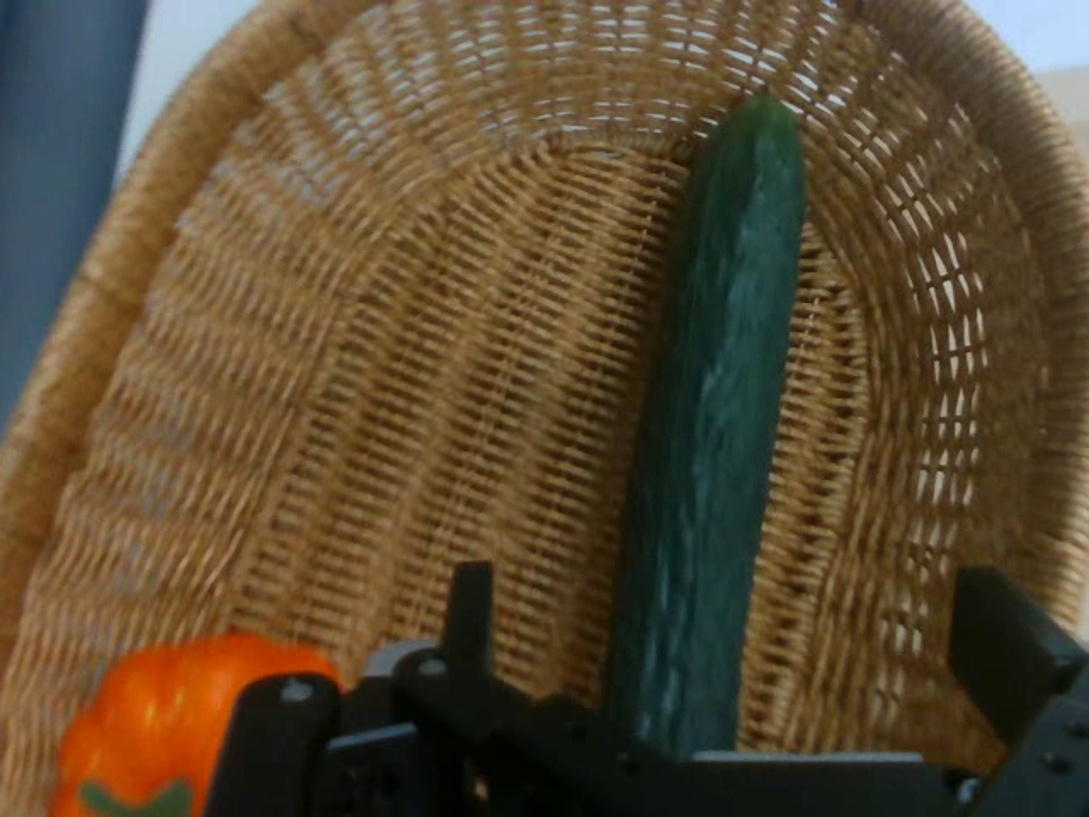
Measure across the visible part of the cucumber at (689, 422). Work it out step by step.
Actual span ≈ 3.7 cm
Edges: (642, 416), (775, 434)
Span in pixels = sqrt((775 - 642)^2 + (434 - 416)^2) = 134 px
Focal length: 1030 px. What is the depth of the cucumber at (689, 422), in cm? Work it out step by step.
Depth = focal length * actual span / span in pixels = 1030 * 3.7 / 134 = 28.4 cm
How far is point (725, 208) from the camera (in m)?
0.303
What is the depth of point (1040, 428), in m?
0.260
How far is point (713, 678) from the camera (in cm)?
25.8
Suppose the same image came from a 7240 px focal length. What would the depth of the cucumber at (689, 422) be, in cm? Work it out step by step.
Depth = focal length * actual span / span in pixels = 7240 * 3.7 / 134 = 199.9 cm
